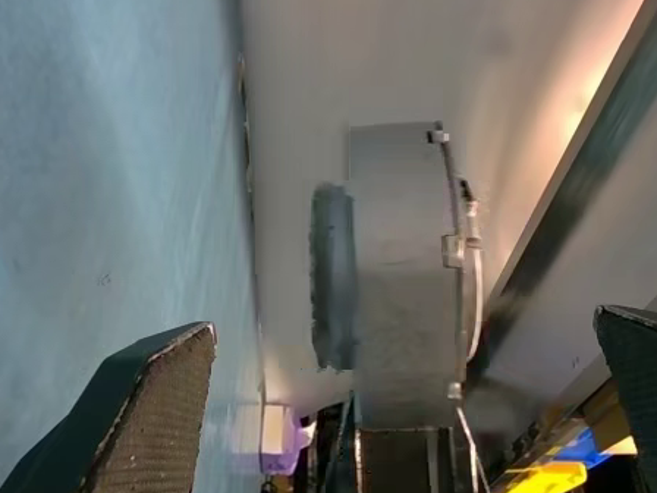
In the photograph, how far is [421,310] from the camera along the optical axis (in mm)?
109

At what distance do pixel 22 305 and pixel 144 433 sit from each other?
9.5 cm

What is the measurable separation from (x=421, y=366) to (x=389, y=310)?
18 millimetres

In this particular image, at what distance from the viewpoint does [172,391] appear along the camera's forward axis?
8.7 cm

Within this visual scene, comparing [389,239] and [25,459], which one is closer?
[25,459]

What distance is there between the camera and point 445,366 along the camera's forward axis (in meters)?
0.118

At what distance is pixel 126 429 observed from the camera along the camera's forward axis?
0.069 metres

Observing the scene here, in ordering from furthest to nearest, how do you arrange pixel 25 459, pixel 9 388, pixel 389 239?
1. pixel 9 388
2. pixel 389 239
3. pixel 25 459

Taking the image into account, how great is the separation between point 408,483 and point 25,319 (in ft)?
0.357

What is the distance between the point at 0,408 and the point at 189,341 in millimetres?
76

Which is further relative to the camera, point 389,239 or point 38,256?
point 38,256

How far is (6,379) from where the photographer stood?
0.143 meters

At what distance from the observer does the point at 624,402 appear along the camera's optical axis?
0.097m

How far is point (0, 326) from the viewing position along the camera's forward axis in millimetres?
140

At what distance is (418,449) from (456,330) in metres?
0.051

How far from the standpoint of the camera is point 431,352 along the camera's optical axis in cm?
11.5

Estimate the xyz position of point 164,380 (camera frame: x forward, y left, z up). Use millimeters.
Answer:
(83, 23, -19)

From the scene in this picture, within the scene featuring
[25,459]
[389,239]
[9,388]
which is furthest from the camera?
[9,388]

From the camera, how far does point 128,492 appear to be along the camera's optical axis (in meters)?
0.070

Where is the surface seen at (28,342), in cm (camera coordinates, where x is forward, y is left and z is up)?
(15.4, 7.9, -2.6)

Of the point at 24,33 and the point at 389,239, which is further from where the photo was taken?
the point at 24,33

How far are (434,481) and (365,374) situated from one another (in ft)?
0.145

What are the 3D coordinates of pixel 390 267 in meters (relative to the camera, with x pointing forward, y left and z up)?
(0.106, -0.011, -0.004)
